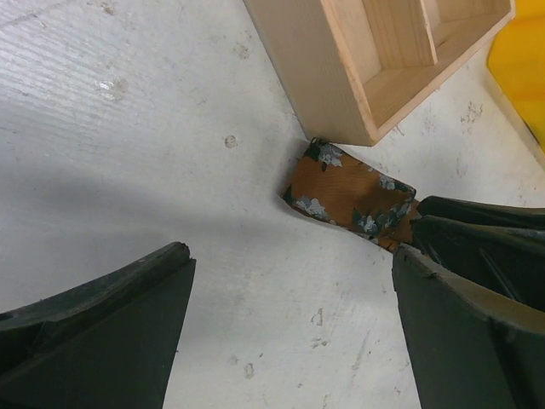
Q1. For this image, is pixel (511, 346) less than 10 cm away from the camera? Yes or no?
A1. yes

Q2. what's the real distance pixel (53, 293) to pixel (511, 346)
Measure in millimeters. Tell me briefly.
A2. In the real scene, pixel (53, 293) and pixel (511, 346) are separated by 173 mm, point to point.

